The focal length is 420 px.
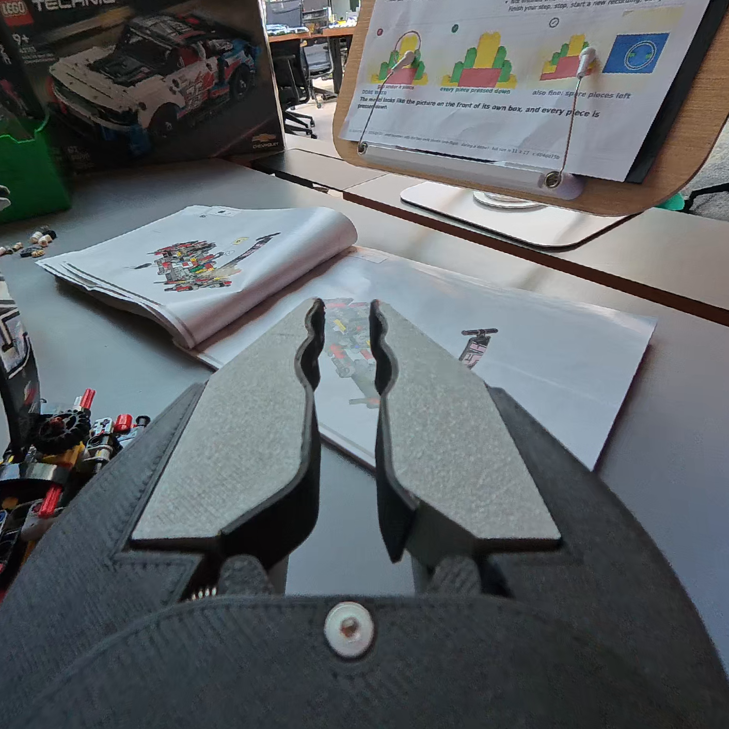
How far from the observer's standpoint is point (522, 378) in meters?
0.25

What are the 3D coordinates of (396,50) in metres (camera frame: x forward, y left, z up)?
(0.387, -0.029, 0.305)

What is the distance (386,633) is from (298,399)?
0.162ft

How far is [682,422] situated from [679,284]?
0.490 ft

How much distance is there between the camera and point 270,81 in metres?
0.66

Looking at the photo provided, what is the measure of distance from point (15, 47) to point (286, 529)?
0.89 meters

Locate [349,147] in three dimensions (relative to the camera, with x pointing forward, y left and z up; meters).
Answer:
(0.432, 0.018, 0.233)

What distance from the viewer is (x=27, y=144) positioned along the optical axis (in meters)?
0.50

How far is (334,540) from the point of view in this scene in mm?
186

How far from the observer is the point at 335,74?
15.562 ft

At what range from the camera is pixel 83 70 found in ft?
2.03

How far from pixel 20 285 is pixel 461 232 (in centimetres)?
44.5

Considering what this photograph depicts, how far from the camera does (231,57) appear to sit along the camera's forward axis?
2.081 ft

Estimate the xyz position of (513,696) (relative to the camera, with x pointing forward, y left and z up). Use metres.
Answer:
(0.047, -0.016, -0.035)

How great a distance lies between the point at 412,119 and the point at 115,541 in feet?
1.37

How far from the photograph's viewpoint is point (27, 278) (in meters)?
0.41

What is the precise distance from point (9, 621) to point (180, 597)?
0.02 metres

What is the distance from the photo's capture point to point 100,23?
0.58 m
